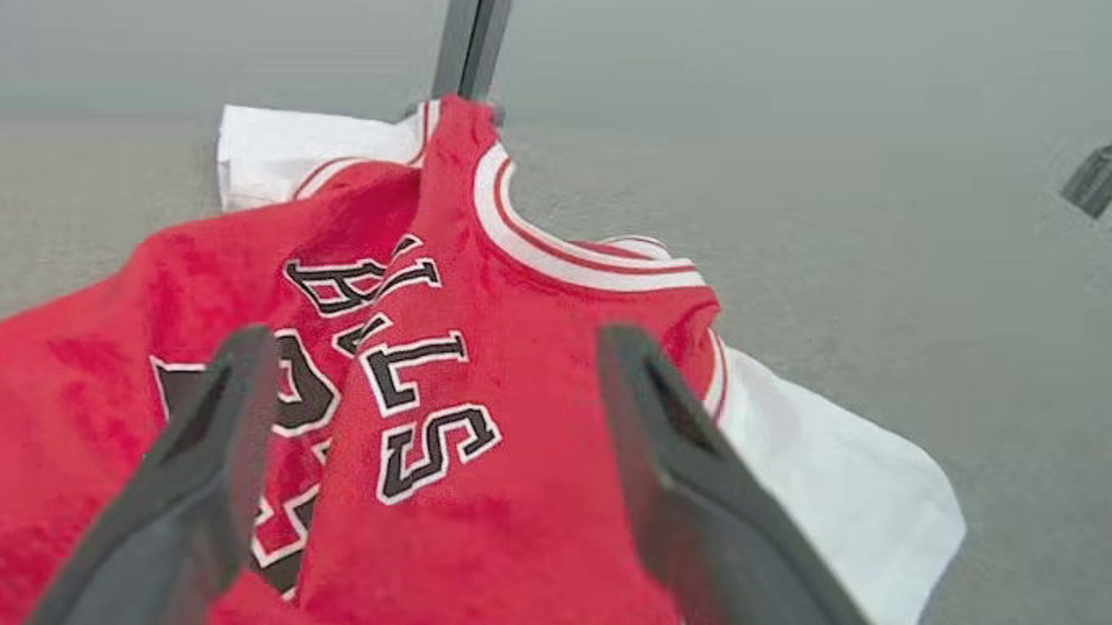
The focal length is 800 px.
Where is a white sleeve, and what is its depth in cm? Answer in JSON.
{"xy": [861, 488], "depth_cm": 30.6}
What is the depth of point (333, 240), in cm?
34.5
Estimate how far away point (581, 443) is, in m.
0.296
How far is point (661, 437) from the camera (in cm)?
8.4
